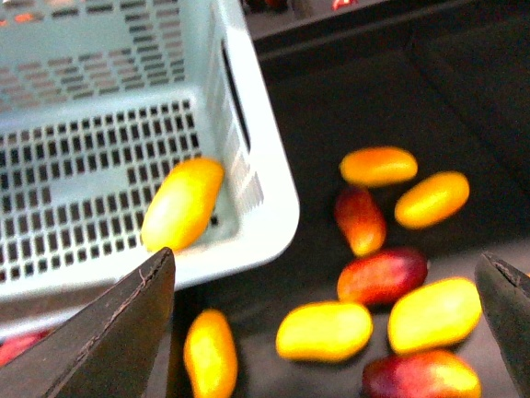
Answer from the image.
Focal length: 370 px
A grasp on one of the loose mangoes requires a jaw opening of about 64 millimeters.
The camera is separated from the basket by 261 millimeters.
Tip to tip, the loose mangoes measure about 107 millimeters.
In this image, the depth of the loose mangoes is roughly 401 millimeters.
